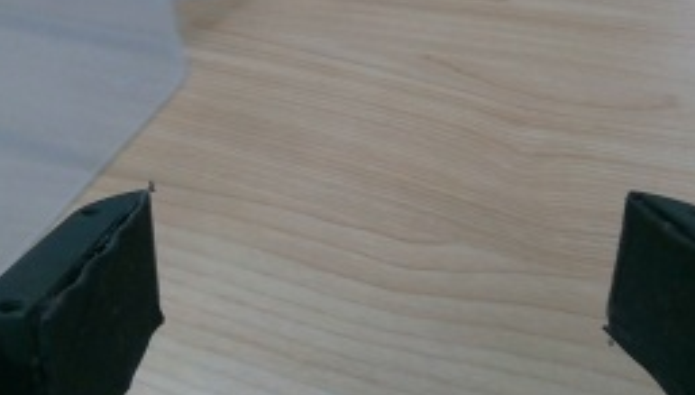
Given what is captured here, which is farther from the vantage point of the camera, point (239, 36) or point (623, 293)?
point (239, 36)

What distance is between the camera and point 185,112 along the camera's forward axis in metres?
0.23

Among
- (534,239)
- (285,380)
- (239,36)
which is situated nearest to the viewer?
(285,380)

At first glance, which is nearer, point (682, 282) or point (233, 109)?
point (682, 282)

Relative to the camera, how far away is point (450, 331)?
0.16 m

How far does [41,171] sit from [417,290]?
5.10 inches

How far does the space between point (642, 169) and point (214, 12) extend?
0.20 metres

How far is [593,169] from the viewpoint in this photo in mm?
201

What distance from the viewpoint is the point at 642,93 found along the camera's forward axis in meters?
0.23

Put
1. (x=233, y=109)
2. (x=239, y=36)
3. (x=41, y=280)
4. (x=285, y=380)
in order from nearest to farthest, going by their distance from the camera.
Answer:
(x=41, y=280)
(x=285, y=380)
(x=233, y=109)
(x=239, y=36)

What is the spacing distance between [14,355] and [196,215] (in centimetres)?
13.5

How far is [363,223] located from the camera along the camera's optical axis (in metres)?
0.19

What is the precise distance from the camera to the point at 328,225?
190 millimetres

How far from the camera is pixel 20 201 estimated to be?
19.0 centimetres

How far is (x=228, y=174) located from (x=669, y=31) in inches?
7.76

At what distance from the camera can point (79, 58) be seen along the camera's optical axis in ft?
0.64

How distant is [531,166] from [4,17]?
0.561 feet

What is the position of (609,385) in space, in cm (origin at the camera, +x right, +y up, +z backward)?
(6.6, -4.7, -15.0)

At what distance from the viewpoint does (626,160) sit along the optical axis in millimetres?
202

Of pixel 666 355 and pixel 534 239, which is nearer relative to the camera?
pixel 666 355

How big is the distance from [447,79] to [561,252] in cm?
9.2

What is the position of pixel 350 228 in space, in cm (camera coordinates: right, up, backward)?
(0.1, -1.0, -18.9)

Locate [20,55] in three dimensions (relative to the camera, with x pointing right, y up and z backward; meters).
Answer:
(-0.099, 0.043, -0.173)
